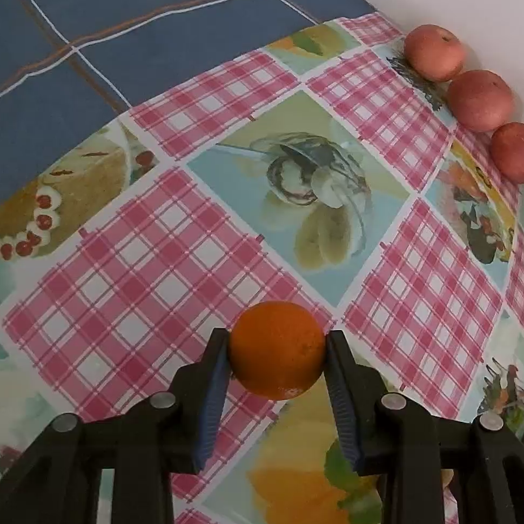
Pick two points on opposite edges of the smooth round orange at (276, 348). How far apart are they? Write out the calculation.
Real size ≈ 3.3 cm
Edges: (270, 398), (282, 301)
Size in the image = sqrt((282 - 270)^2 + (398 - 301)^2) = 98 px
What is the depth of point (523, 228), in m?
0.303
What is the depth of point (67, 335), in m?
0.126
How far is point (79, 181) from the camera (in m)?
0.149
